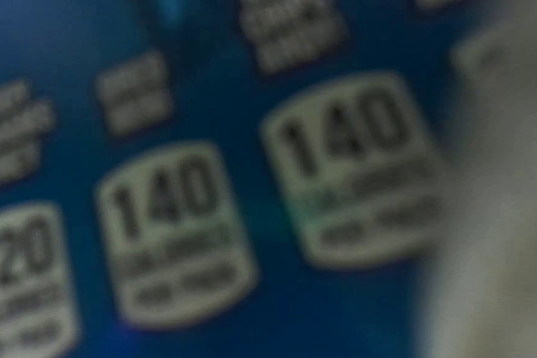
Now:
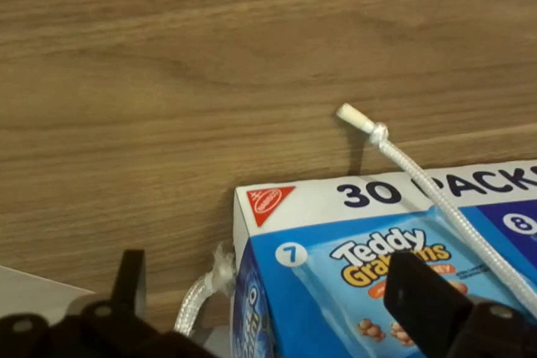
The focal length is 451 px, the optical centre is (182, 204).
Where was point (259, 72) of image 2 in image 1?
out of view
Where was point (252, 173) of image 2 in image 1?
out of view
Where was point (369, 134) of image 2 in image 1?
out of view
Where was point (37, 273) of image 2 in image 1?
out of view
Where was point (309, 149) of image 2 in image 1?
out of view
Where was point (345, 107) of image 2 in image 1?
out of view
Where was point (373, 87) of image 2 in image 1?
out of view
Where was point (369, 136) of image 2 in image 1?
out of view
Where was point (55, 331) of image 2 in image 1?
on the gripper
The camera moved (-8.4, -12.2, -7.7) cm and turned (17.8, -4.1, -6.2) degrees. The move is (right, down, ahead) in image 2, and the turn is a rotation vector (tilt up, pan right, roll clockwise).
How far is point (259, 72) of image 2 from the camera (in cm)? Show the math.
Match in image 1: out of view, so can't triangulate
Depth by eye ≈ 22.1 cm
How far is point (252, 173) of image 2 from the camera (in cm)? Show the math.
Match in image 1: out of view, so can't triangulate
Depth by eye ≈ 26.2 cm
